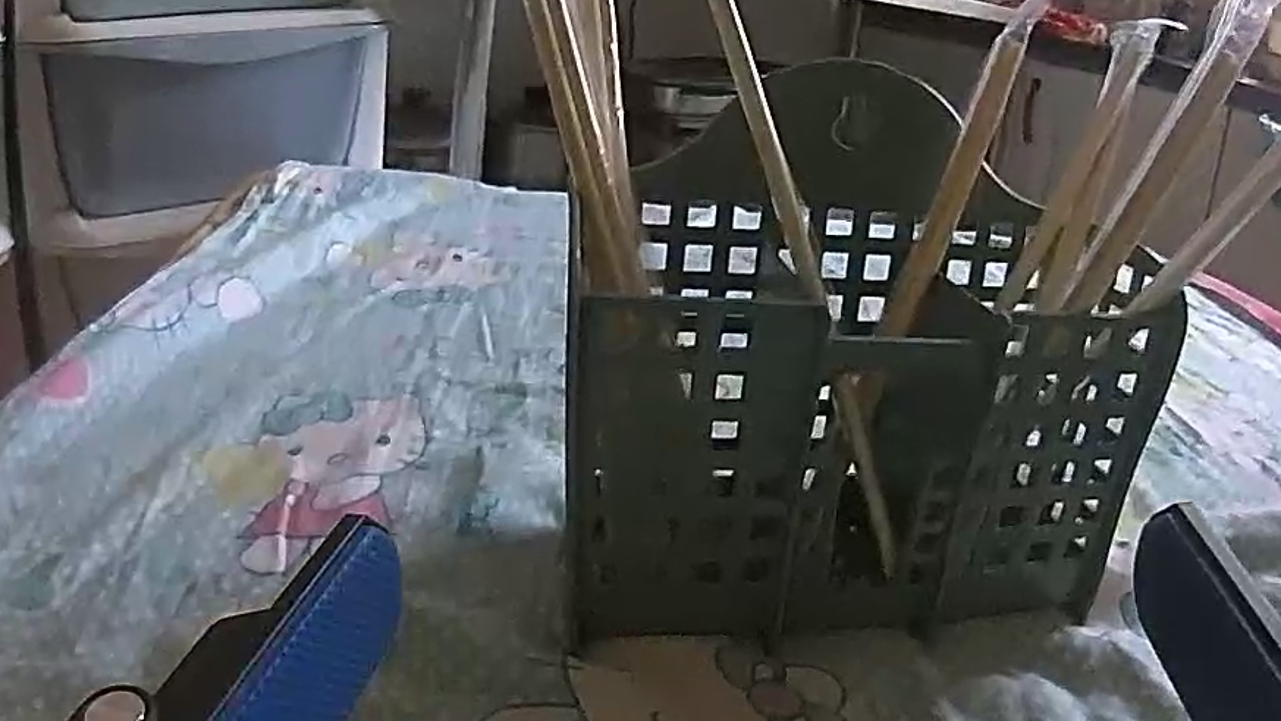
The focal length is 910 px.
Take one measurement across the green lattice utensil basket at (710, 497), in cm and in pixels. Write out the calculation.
Physical size ~ 17.5 cm
Edges: (869, 62), (881, 626)
Size in pixels = sqrt((881 - 869)**2 + (626 - 62)**2) = 564 px
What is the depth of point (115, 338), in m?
0.331
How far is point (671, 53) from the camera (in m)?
1.466
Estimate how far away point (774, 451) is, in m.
0.231
